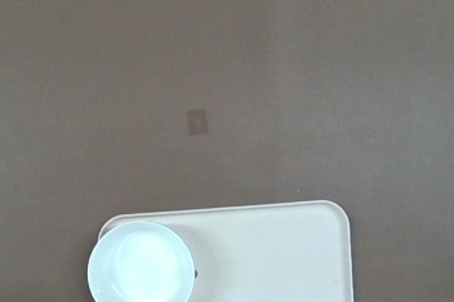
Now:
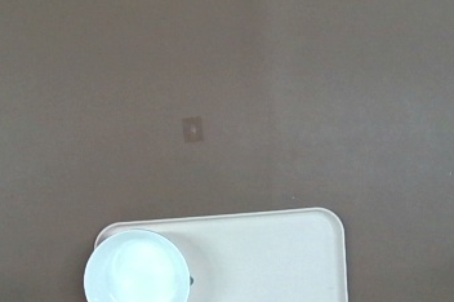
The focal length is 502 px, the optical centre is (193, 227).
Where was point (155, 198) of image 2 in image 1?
[159, 190]
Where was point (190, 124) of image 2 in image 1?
[194, 116]
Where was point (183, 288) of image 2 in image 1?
[188, 281]
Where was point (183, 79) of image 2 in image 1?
[188, 71]
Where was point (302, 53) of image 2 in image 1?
[307, 45]
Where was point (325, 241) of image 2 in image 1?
[330, 235]
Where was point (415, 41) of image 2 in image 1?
[421, 34]
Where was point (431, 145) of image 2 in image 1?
[437, 137]
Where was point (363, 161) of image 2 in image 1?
[368, 154]
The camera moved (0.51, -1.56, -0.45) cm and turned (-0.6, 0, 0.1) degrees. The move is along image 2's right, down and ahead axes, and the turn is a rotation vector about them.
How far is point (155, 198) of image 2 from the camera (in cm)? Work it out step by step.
Match in image 1: (159, 190)
Lens distortion: small
Corrected for the turn = (159, 190) rotated by (0.6, 0, -0.1) degrees = (159, 185)
Parallax in y = 185 - 198 = -13 px
Pixels from centre = 185 - 227 = -42 px
Depth = (focal length · move down - pixels from centre · move ahead) / parallax = (502 · (-1.56) - (-42) · (-0.45)) / (-13) = (-783.12 - 18.9) / (-13) = -802.02 / (-13) = 61.7 cm
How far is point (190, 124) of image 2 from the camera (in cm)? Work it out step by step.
Match in image 1: (194, 116)
Lens distortion: small
Corrected for the turn = (194, 116) rotated by (0.6, 0, -0.1) degrees = (194, 110)
Parallax in y = 110 - 124 = -14 px
Pixels from centre = 110 - 227 = -117 px
Depth = (focal length · move down - pixels from centre · move ahead) / parallax = (502 · (-1.56) - (-117) · (-0.45)) / (-14) = (-783.12 - 52.65) / (-14) = -835.77 / (-14) = 59.7 cm
